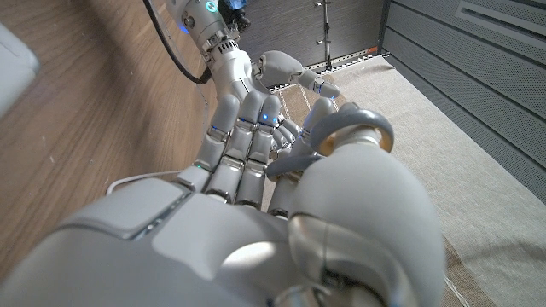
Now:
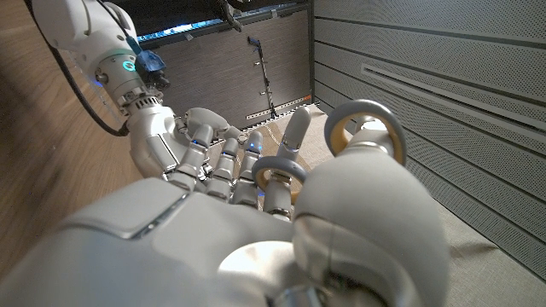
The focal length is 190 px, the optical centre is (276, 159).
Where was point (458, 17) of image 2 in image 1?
out of view
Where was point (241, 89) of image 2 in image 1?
[296, 36]
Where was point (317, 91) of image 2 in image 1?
[387, 42]
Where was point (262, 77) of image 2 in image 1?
[322, 21]
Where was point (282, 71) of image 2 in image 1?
[347, 14]
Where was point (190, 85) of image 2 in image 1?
[245, 30]
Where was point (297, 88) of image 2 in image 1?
[362, 36]
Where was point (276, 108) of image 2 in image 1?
[333, 61]
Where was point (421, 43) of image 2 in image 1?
out of view
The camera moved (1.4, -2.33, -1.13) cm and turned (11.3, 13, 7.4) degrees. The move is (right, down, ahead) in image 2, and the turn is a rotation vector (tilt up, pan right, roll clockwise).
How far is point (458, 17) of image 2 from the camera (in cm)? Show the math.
In image 1: out of view, so can't triangulate
Depth by eye: about 97.6 cm
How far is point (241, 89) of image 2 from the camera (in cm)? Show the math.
In image 1: (296, 36)
Lens distortion: small, but non-square pixels can throw off triangulation
Depth by eye: about 203.4 cm
